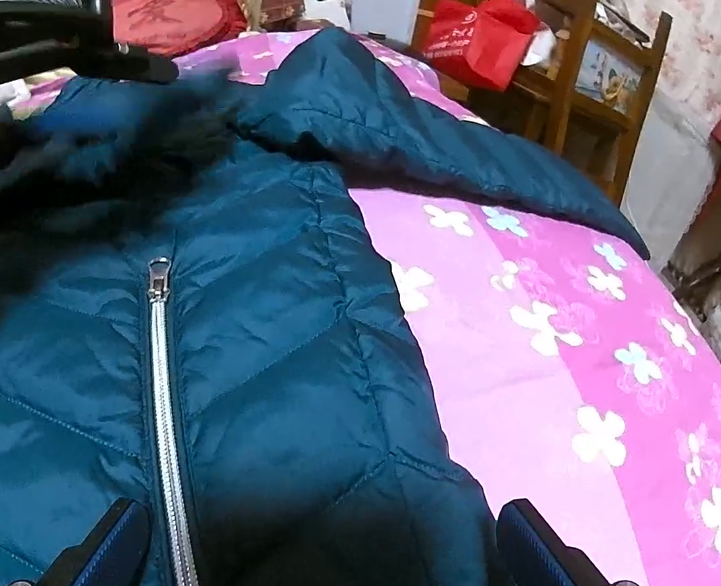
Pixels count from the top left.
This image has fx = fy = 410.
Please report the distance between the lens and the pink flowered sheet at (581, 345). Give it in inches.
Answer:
It's about 8.9 in away.
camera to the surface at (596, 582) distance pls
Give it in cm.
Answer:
I'd estimate 6.0 cm.
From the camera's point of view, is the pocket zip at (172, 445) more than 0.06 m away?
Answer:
Yes
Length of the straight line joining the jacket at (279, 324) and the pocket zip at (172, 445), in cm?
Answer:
The distance is about 6.1 cm.
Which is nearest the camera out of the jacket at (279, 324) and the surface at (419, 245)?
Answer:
Closer: the jacket at (279, 324)
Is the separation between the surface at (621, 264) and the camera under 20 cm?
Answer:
No
